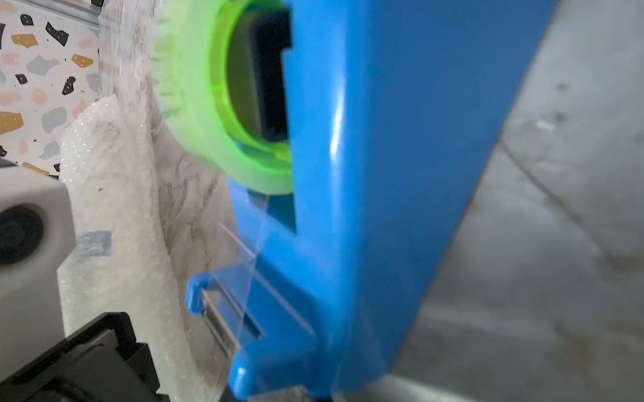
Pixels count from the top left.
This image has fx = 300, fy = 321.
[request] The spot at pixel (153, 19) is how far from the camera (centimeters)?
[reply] around 28.0 centimeters
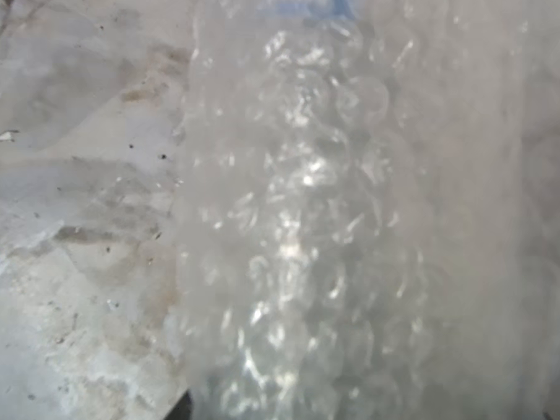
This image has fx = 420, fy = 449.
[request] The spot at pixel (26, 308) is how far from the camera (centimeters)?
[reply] around 14.0 centimeters
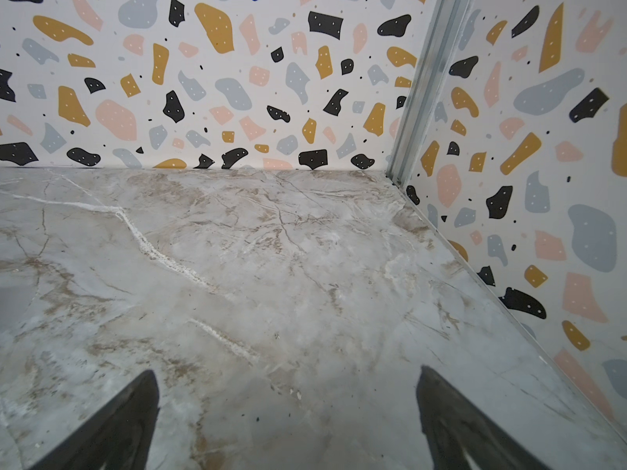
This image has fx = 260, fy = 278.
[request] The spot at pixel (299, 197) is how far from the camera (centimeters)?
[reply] around 39.7 centimeters
